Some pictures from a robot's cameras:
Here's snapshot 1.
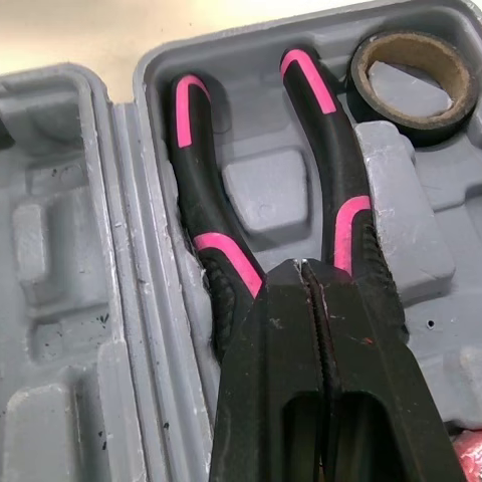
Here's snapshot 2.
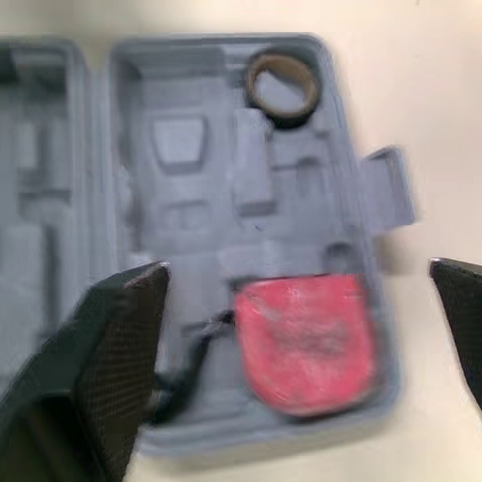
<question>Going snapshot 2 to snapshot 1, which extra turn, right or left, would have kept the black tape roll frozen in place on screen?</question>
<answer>Right.</answer>
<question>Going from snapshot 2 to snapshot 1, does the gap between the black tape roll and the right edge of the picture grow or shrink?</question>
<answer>Shrink.</answer>
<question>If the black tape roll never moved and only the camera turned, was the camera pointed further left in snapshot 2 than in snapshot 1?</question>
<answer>No.</answer>
